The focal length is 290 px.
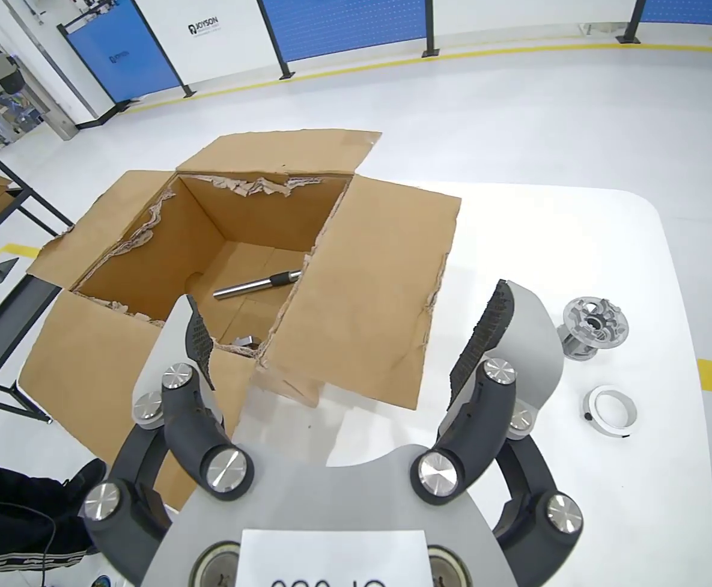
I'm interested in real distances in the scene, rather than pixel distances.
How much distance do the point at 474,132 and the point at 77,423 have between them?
1917mm

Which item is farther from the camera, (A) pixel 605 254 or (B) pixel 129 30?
(B) pixel 129 30

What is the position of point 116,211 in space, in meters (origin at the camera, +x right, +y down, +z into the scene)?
(-0.353, -0.118, 0.392)

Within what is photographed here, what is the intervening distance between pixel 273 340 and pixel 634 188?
1640mm

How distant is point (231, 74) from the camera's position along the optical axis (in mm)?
2842

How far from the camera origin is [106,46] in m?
2.715

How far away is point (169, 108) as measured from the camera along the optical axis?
297.0 cm

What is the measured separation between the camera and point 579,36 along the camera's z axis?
188.4 centimetres

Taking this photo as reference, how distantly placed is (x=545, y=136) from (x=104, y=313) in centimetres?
190.1

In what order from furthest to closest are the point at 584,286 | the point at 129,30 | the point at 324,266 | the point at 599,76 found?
the point at 129,30 → the point at 599,76 → the point at 584,286 → the point at 324,266

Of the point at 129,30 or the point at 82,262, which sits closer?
the point at 82,262

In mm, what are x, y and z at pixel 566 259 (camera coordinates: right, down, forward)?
(288, -46, 394)

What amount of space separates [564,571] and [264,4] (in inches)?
138.64

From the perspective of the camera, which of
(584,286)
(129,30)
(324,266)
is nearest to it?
(324,266)

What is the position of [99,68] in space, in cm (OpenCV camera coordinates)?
(-309.8, -270.3, 295.3)

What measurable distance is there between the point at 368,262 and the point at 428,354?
16.6 cm

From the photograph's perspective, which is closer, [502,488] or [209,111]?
[502,488]

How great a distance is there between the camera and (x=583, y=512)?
0.853 ft

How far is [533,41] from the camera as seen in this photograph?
6.485ft

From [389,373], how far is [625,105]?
2187 mm

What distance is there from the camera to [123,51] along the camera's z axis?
2741 millimetres

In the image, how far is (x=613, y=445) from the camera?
280 millimetres

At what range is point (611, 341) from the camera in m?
0.280
